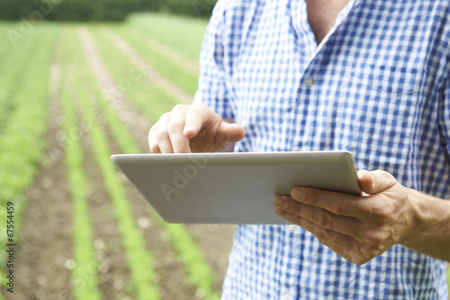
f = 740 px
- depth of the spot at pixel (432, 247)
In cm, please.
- Roughly 81.7 centimeters.
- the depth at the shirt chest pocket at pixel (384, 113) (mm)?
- Maybe 840 millimeters.
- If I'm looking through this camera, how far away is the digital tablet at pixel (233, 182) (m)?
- About 0.741 meters from the camera.
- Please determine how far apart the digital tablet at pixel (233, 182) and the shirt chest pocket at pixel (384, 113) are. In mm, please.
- Around 211 millimeters.
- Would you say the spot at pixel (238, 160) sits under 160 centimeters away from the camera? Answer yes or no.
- yes
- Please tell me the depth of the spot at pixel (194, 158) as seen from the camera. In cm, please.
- That's 69.9 centimeters.
